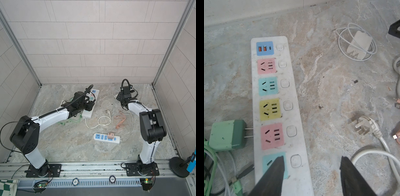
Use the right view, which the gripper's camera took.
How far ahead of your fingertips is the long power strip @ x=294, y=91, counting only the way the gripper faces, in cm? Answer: around 14.8 cm
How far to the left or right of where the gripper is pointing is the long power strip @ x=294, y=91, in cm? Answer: 3.1 cm to the left
